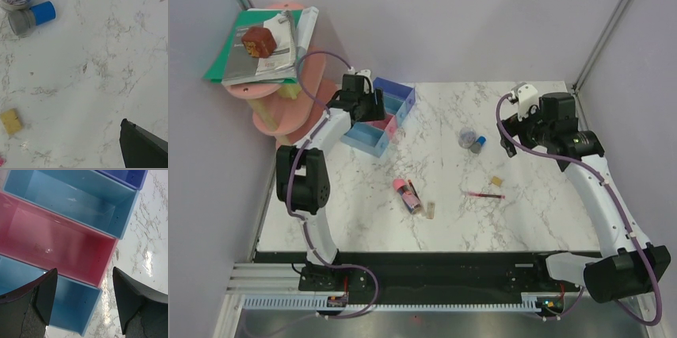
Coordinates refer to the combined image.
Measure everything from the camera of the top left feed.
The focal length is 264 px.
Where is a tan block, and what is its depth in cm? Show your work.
Position in the image: (11, 121)
Edges: (6, 110), (17, 132)
Apparent span = sqrt((17 - 6)^2 + (132 - 110)^2) = 25 px
Physical span: about 3.4 cm
Distance = focal length * physical span / apparent span = 264 * 3.4 / 25 = 35.9 cm
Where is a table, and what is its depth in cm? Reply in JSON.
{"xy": [46, 125], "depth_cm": 38.8}
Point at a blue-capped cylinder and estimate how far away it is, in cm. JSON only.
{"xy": [31, 18], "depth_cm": 36.4}
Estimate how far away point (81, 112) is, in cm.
39.6
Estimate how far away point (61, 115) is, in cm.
39.2
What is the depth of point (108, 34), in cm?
40.8
